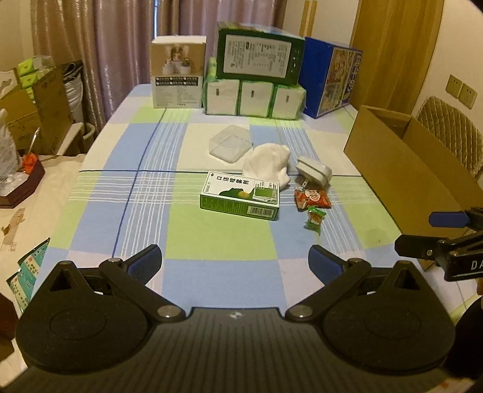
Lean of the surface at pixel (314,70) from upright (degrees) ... 1
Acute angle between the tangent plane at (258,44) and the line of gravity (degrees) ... 2
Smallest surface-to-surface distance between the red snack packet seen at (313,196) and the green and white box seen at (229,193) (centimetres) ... 3.7
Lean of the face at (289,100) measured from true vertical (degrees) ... 0
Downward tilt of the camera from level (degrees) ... 47
